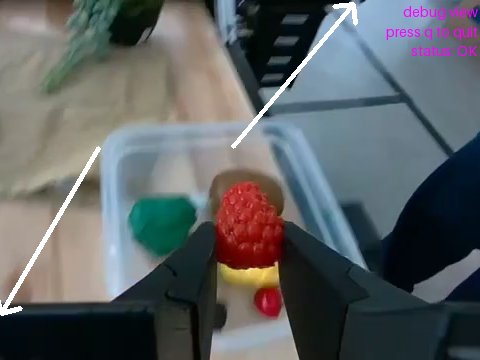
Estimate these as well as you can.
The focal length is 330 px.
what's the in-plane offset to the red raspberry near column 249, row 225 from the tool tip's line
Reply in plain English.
To face the red raspberry near column 249, row 225 head-on, the hand should translate 0 centimeters to the left and 1 centimeter up.

